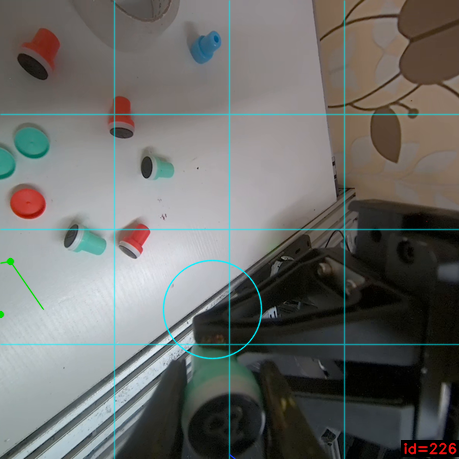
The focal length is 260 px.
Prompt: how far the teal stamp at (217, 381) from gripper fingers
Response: 2cm

